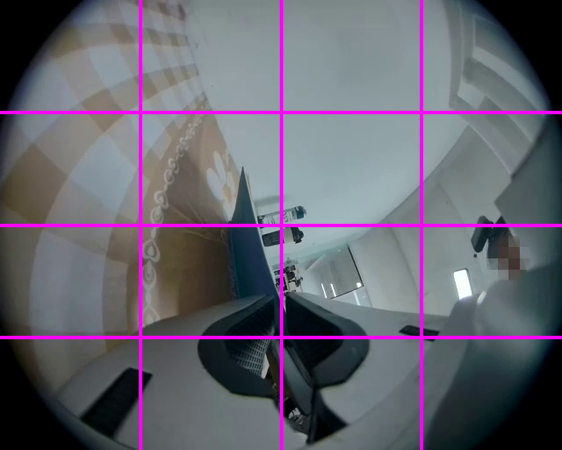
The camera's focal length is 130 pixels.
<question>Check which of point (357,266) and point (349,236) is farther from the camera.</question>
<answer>point (357,266)</answer>
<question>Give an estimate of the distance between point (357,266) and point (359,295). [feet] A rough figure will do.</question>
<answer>about 2 feet</answer>
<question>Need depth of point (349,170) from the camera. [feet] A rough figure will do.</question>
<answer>about 2 feet</answer>
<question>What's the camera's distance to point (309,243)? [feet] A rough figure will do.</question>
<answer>about 6 feet</answer>
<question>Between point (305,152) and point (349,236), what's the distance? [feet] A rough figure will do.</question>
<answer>about 7 feet</answer>
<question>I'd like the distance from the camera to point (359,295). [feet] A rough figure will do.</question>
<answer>about 8 feet</answer>
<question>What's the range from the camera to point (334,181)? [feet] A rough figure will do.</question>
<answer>about 2 feet</answer>
